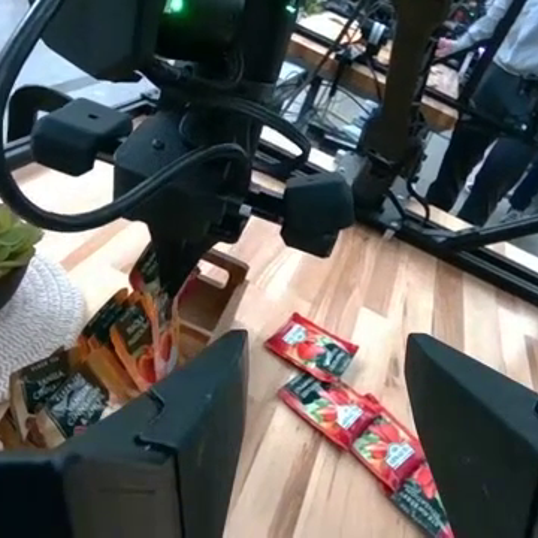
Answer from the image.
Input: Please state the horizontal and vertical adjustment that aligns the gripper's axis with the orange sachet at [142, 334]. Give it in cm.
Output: 11.4cm to the left, 9.7cm down
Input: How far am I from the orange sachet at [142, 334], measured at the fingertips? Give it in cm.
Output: 25.0cm
